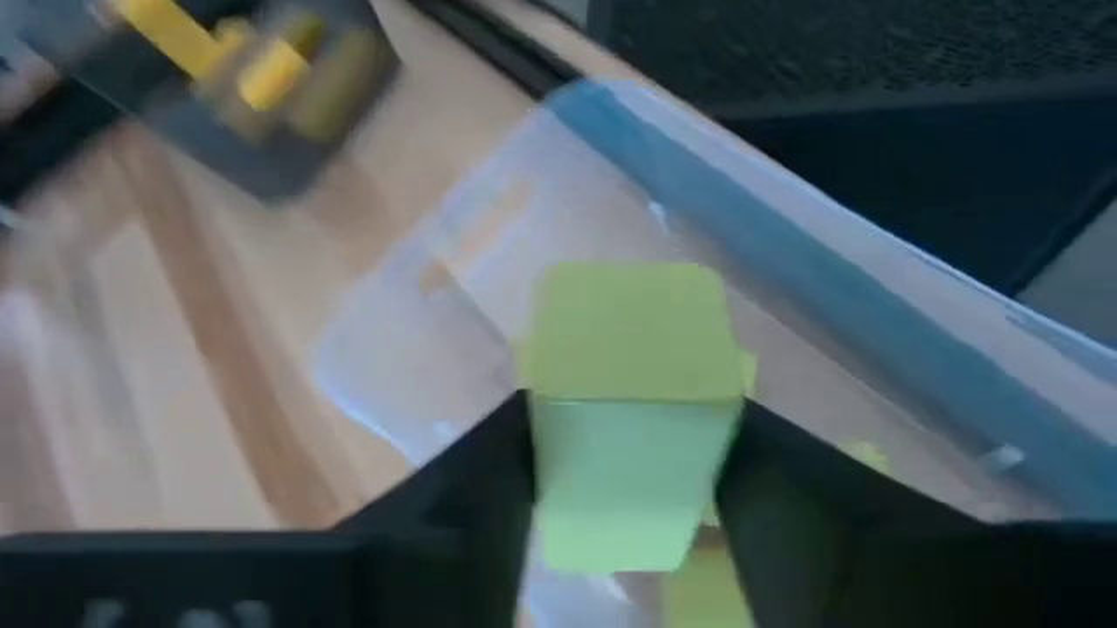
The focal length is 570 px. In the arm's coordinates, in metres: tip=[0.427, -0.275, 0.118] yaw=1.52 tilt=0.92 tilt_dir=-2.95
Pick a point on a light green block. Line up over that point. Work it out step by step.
Light green block: pixel (630, 414)
Going straight down, the gripper lands at: (618, 415)
Gap right in the picture: about 0.007 m
Gap up in the picture: about -0.010 m
Picture right, in the arm's axes = (cos(yaw), sin(yaw)) = (cos(1.52), sin(1.52)) = (0.051, 0.999)
Picture up, in the arm's axes = (-sin(yaw), cos(yaw)) = (-0.999, 0.051)
Move = gap right * picture right + gap up * picture up = 0.007 * (0.051, 0.999) + (-0.010) * (-0.999, 0.051) = (0.010, 0.006) m
Target = tip + move = (0.427, -0.275) + (0.010, 0.006) = (0.437, -0.269) m
Length of the move = sqrt(0.010^2 + 0.006^2) = 0.012 m
Already lined up (within 0.02 m)? 0.012 < 0.02, so yes
